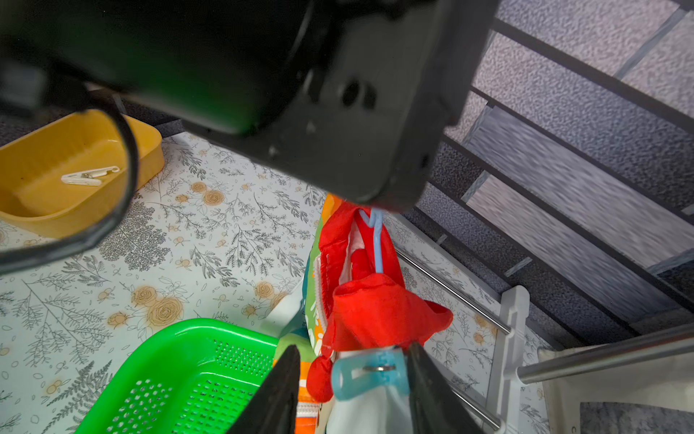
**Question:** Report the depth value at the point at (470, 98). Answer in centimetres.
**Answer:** 43.5 cm

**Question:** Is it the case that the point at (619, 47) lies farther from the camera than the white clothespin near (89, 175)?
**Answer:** No

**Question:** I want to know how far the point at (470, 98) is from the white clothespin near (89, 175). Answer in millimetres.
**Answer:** 711 mm

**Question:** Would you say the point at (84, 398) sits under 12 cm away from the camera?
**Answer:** No

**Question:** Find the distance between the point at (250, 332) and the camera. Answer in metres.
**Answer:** 0.294 m

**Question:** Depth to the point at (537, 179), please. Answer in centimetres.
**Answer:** 43.1 cm

